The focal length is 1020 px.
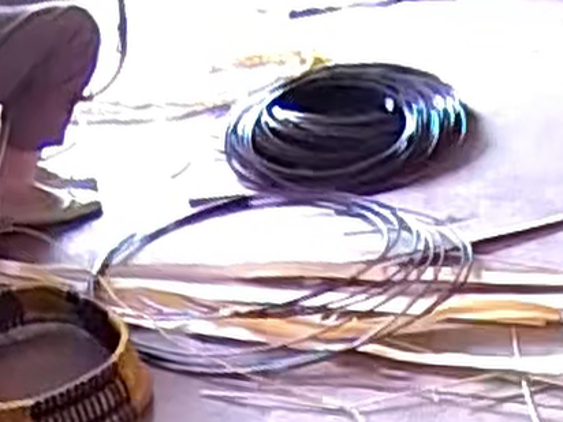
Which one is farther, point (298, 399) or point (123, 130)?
point (123, 130)

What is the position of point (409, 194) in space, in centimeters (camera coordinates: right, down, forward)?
(26.6, -3.4, 211.5)

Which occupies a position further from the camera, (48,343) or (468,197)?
(468,197)

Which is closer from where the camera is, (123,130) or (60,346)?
(60,346)

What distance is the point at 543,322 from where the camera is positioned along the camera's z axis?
1.639 metres

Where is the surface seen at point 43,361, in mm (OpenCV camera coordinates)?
(-412, 261, 1806)

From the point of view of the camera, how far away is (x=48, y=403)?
1.448 m

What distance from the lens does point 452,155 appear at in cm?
226.9

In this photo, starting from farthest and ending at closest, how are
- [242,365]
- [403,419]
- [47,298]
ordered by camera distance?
[47,298] → [242,365] → [403,419]

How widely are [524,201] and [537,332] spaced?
0.453 meters

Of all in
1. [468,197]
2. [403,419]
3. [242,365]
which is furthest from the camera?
[468,197]

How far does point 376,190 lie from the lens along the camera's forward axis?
2170 millimetres

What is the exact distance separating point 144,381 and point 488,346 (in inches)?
20.96

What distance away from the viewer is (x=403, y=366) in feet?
5.110

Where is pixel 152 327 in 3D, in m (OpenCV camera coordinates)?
(-0.216, 0.195, 1.734)

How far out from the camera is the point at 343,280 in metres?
1.775

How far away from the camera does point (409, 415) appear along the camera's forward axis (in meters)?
1.439

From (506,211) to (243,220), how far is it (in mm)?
520

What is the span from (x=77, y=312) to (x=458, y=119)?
40.53 inches

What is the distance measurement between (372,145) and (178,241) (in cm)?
52.3

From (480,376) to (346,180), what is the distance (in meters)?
0.758

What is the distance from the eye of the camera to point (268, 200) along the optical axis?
2226 millimetres

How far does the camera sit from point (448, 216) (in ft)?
6.617
